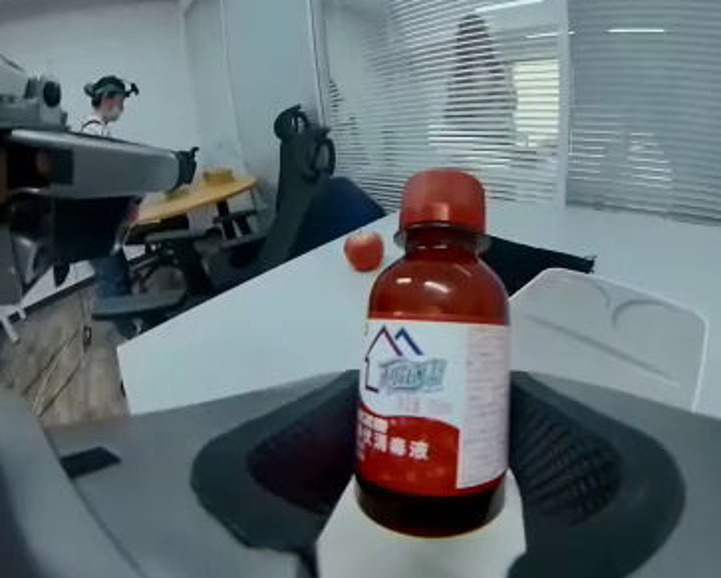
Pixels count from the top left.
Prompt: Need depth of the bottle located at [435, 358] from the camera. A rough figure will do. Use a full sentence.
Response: The distance between the lens and the bottle located at [435, 358] is 3 inches.

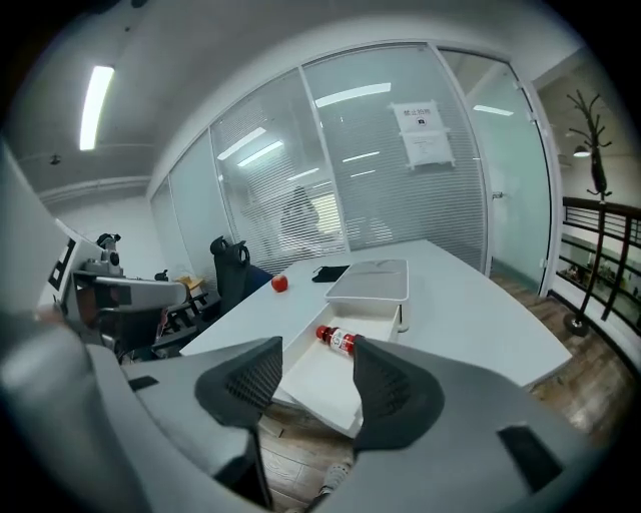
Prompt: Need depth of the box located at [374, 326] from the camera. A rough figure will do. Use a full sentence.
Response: The distance between the lens and the box located at [374, 326] is 12 inches.

